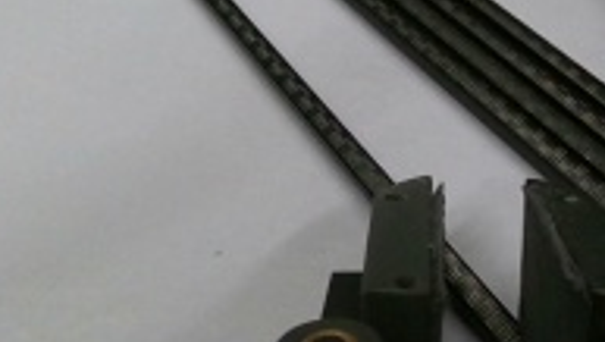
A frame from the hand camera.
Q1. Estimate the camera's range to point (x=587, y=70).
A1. approximately 5 in

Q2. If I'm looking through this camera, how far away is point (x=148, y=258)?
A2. approximately 5 in

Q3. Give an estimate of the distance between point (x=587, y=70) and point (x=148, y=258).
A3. approximately 3 in

